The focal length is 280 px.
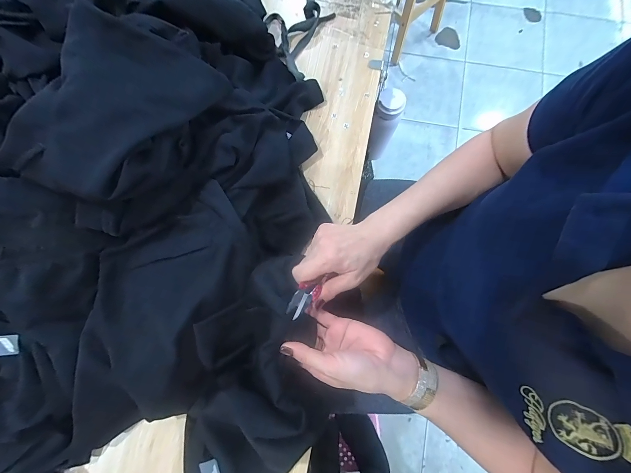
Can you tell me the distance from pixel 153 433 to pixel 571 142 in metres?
0.622

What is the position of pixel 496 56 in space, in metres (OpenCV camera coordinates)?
(0.925, -0.918, 1.420)

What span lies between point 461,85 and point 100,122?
1.582 metres

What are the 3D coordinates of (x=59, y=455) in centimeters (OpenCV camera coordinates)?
(-36.3, 31.1, 39.6)

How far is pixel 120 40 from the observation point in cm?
34.2

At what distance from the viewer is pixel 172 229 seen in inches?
15.40

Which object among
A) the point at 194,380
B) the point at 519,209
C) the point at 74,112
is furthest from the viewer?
the point at 194,380

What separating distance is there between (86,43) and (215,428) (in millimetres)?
523

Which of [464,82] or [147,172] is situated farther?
[464,82]

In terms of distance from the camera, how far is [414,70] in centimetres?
142.4

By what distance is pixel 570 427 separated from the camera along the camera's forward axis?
0.192 meters

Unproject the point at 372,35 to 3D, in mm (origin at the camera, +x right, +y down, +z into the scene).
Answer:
(116, -412, 572)

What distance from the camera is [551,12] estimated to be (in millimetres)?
1421

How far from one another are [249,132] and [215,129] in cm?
5.2

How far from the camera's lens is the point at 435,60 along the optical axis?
143.1 centimetres

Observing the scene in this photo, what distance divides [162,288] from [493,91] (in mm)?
1664

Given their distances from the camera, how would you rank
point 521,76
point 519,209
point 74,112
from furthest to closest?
point 521,76, point 74,112, point 519,209

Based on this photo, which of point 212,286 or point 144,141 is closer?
point 144,141

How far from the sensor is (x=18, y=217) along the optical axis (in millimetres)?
328

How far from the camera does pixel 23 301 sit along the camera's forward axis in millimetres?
326

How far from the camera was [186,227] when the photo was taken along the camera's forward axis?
38.8cm

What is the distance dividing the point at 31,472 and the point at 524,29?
2264mm

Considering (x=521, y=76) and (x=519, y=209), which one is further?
(x=521, y=76)
